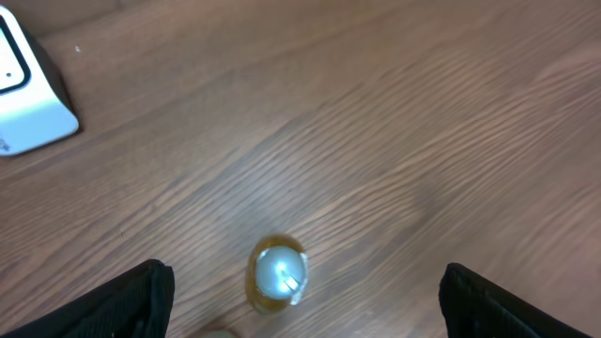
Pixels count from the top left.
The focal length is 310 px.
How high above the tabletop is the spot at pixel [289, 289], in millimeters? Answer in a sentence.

The spot at pixel [289, 289] is 162 millimetres above the tabletop.

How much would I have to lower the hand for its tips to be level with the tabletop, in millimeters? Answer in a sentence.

The tool tip's height over the tabletop is 256 millimetres.

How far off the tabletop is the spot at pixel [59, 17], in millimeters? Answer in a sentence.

Relative to the tabletop, the height of the spot at pixel [59, 17] is 15 millimetres.

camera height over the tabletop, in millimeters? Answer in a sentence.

The camera is 356 millimetres above the tabletop.

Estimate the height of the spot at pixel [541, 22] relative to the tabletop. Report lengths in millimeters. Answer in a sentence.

The spot at pixel [541, 22] is 0 millimetres above the tabletop.

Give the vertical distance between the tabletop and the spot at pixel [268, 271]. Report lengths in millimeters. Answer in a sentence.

Measured up from the tabletop, the spot at pixel [268, 271] is at 164 millimetres.

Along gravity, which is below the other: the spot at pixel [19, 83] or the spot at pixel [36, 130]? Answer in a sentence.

Of the spot at pixel [19, 83] and the spot at pixel [36, 130], the spot at pixel [36, 130] is lower.

